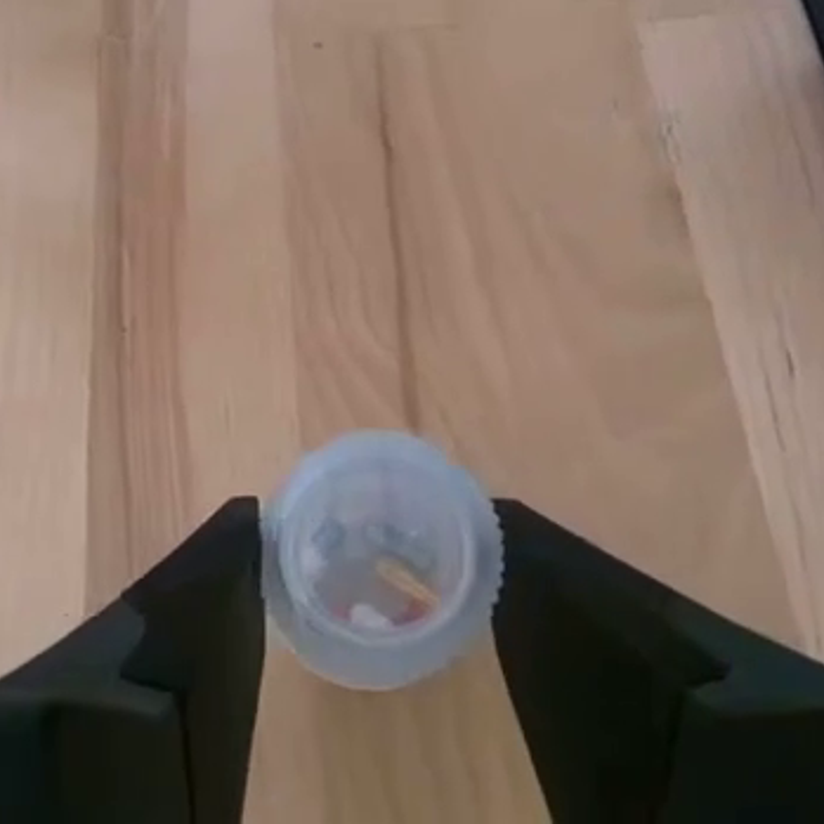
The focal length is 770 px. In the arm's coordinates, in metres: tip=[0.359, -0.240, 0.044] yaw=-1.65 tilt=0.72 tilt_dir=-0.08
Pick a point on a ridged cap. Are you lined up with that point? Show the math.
Ridged cap: at (381, 560)
Spot straight below the gripper: (372, 540)
Error right in the picture ≈ -0.001 m
Error up in the picture ≈ -0.005 m
Picture right, in the arm's axes = (cos(yaw), sin(yaw)) = (cos(-1.65), sin(-1.65)) = (-0.079, -0.997)
Picture up, in the arm's axes = (-sin(yaw), cos(yaw)) = (0.997, -0.079)
Move = error right × picture right + error up × picture up = -0.001 × (-0.079, -0.997) + (-0.005) × (0.997, -0.079) = (-0.005, 0.001) m
Goal = tip + move = (0.359, -0.240) + (-0.005, 0.001) = (0.354, -0.239) m
Length of the move = √((-0.005)² + 0.001²) = 0.005 m
Lined up (within 0.02 m)? 0.005 < 0.02, so yes
